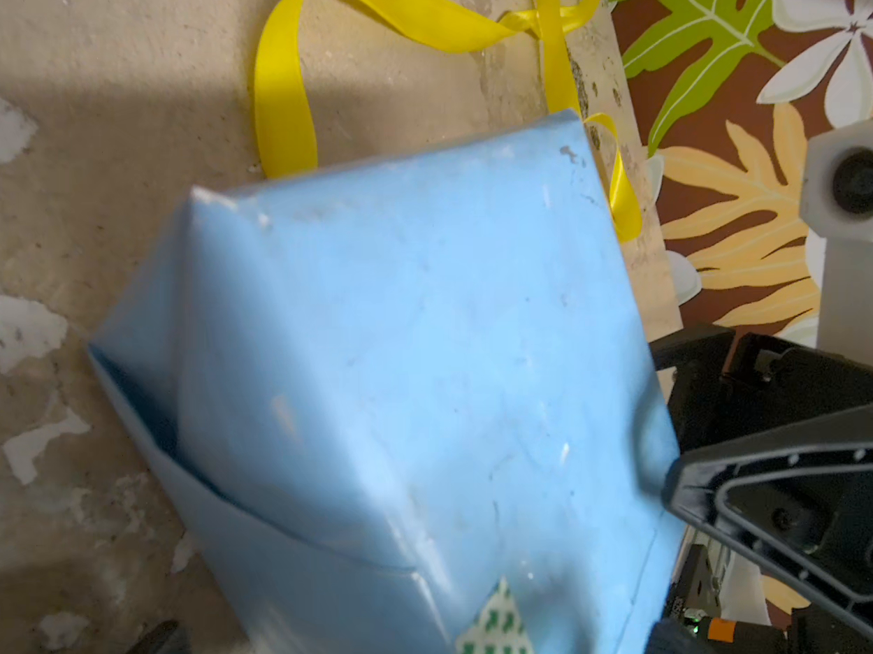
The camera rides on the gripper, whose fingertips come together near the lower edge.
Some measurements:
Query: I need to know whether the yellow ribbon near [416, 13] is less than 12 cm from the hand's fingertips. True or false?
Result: False.
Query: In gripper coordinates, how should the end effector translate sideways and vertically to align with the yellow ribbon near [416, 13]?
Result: 0.4 cm to the left and 13.2 cm up.
